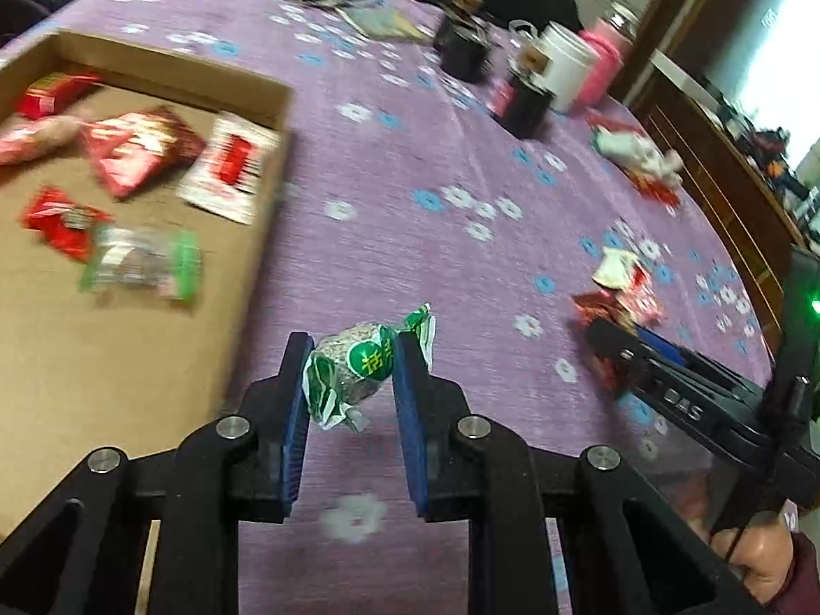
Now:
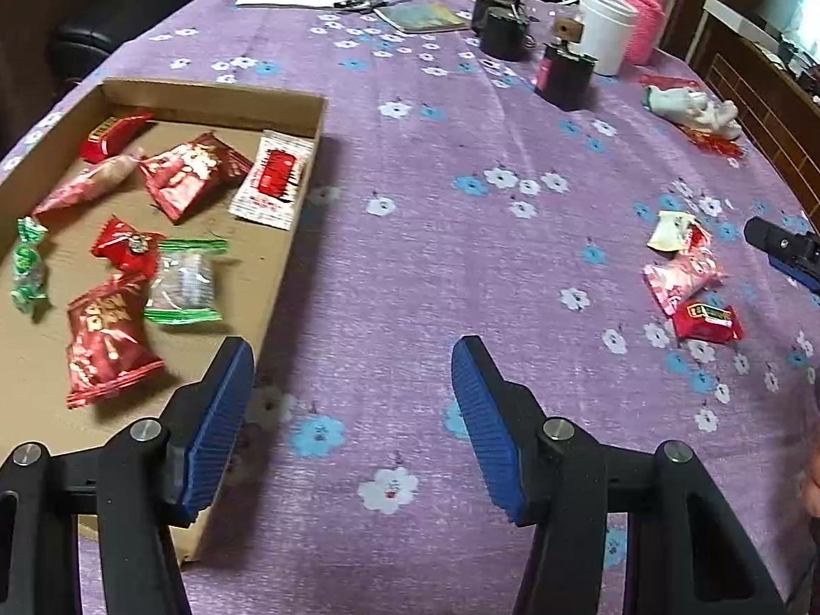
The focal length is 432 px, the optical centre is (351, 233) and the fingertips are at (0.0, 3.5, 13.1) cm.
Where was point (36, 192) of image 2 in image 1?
out of view
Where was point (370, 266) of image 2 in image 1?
[326, 273]
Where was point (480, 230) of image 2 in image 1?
[437, 247]
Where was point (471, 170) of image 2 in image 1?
[429, 185]
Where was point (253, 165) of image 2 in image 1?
[207, 147]
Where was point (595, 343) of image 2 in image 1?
[547, 370]
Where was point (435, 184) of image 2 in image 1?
[393, 194]
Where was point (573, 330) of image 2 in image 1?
[528, 356]
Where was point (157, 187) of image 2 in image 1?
[99, 157]
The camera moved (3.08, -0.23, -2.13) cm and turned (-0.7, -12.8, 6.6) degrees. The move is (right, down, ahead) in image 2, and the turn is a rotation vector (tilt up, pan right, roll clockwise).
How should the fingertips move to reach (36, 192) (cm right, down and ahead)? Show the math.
Match in image 1: out of view, so can't triangulate
Depth by eye ~ 25.1 cm
Right of the camera ~ -22.8 cm
Down from the camera ~ -3.0 cm
From the fingertips = (right, down, depth) - fingertips = (-22.8, -3.0, 25.1) - (0.0, 3.5, 13.1) = (-22.8, -6.5, 12.0) cm
Would the fingertips close on that exact spot? no
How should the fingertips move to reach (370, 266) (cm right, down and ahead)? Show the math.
Match in image 1: (326, 273)
Lens distortion: small
Without the rotation = (326, 273) rotated by (0.7, 12.8, -6.6) degrees = (428, 265)
Shift in x = 428 - 370 = 58 px
Pixels from centre = 428 - 351 = 77 px
Depth = (focal length * move right - pixels from centre * move ahead) / shift = (432 * 3.08 - 77 * (-2.13)) / 58 = (1330.56 - (-164.01)) / 58 = 1494.57 / 58 = 25.8 cm
Right of the camera = (x - centre x) * depth / focal length = (370 - 351) * 25.8 / 432 = 1.1 cm
Down from the camera = (y - centre y) * depth / focal length = (266 - 233) * 25.8 / 432 = 2.0 cm
From the fingertips = (right, down, depth) - fingertips = (1.1, 2.0, 25.8) - (0.0, 3.5, 13.1) = (1.1, -1.5, 12.7) cm
Would the fingertips close on that exact spot? no
